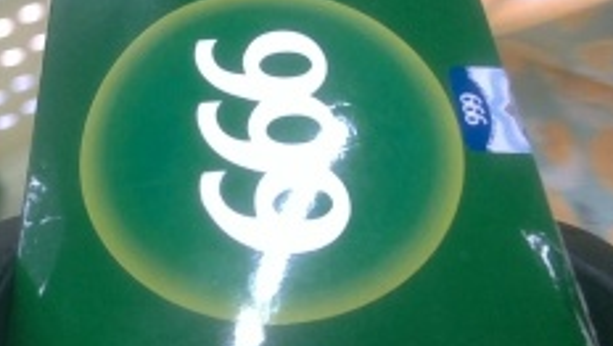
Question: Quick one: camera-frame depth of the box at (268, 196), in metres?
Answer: 0.071 m, roughly.

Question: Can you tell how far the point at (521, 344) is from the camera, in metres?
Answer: 0.065 m, roughly.

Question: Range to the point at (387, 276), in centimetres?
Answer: Looks like 6.7 cm.

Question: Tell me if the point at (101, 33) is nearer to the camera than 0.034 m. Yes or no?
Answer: no

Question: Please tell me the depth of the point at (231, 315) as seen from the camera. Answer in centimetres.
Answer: I'd say 6.3 cm.

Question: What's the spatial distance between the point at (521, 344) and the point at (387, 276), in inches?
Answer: Roughly 0.6 in.

